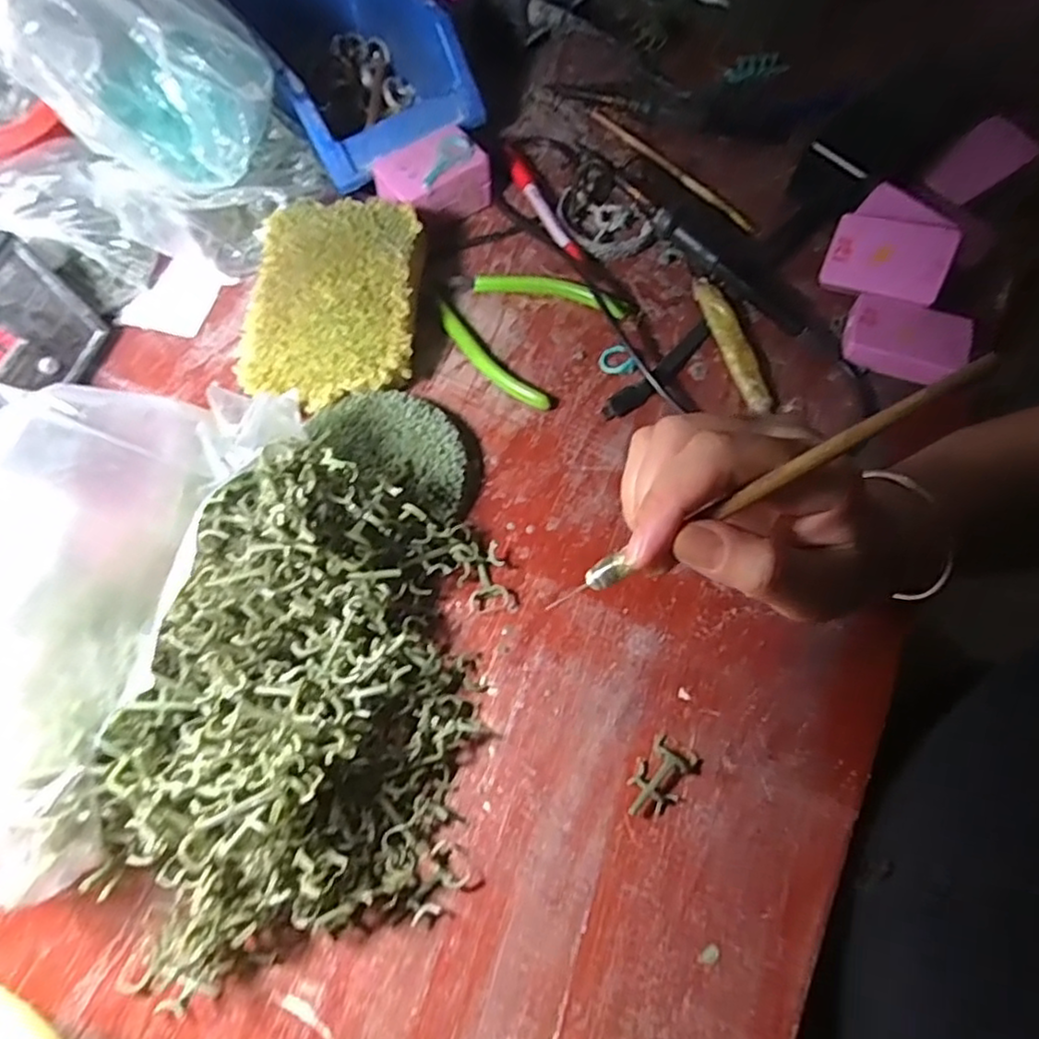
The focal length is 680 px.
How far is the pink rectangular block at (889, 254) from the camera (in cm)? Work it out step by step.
Opposite edges: (827, 247), (951, 268)
Real size across the line of sight: about 7.8 cm
Size in the image = sqrt((951 - 827)^2 + (268 - 247)^2) = 126 px
Depth = focal length * real size / size in the image = 680 * 7.8 / 126 = 42.1 cm
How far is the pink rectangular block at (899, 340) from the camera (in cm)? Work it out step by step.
Opposite edges: (844, 326), (971, 359)
Real size across the line of sight: about 8.2 cm
Size in the image = sqrt((971 - 844)^2 + (359 - 326)^2) = 131 px
Depth = focal length * real size / size in the image = 680 * 8.2 / 131 = 42.6 cm
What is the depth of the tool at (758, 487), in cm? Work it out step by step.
Opposite edges: (551, 605), (996, 355)
Real size across the line of sight: about 16.9 cm
Size in the image = sqrt((996 - 551)^2 + (605 - 355)^2) = 510 px
Depth = focal length * real size / size in the image = 680 * 16.9 / 510 = 22.5 cm
